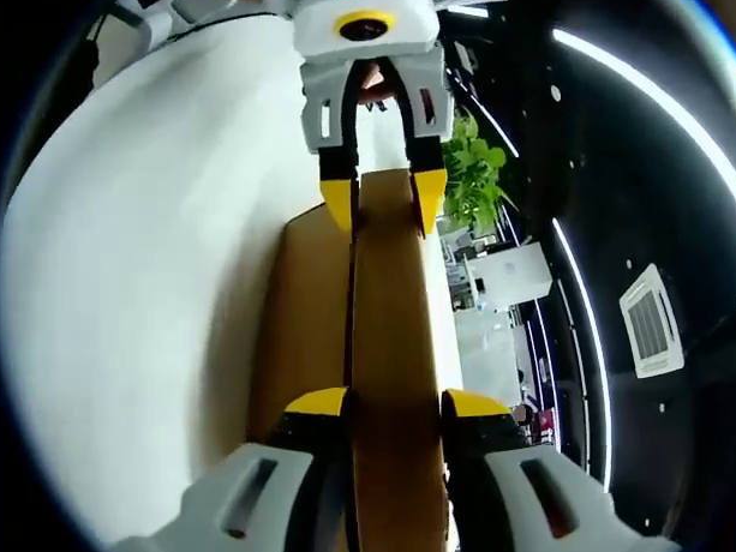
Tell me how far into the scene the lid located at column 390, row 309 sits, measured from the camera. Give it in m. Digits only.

0.129

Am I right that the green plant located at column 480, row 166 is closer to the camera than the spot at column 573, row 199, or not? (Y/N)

Y

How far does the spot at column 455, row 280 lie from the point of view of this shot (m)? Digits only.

3.982

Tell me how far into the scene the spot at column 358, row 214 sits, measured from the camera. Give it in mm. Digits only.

179

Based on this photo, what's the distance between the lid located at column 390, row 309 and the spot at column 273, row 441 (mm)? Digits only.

85

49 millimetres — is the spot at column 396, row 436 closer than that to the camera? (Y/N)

N

